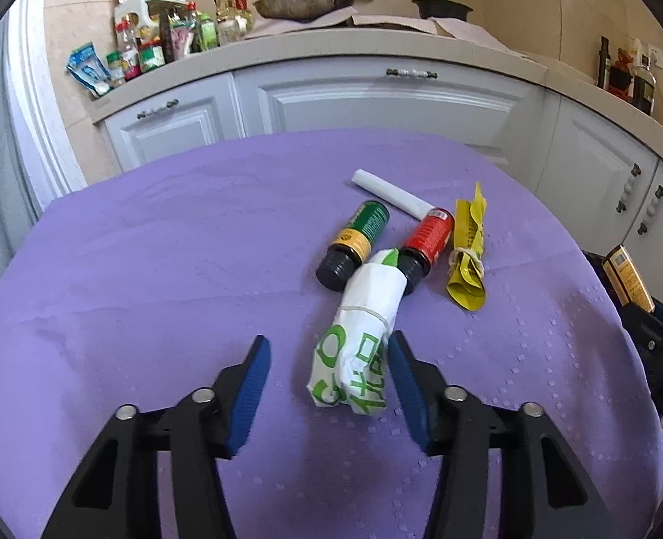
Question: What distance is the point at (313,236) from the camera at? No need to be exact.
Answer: I'd say 20cm.

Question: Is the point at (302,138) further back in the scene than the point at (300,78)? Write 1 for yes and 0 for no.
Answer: 0

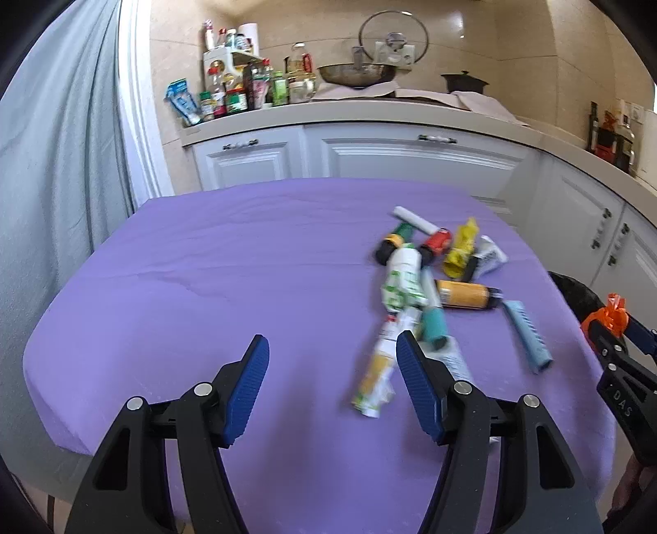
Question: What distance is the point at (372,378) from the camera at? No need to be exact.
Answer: I'd say 15cm.

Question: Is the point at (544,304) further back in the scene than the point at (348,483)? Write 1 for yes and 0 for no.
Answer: 1

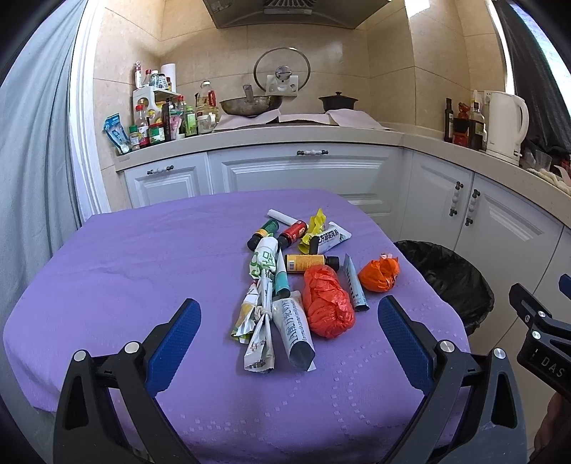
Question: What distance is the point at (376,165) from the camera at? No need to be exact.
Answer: I'd say 82cm.

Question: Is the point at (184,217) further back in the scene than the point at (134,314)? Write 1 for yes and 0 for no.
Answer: 1

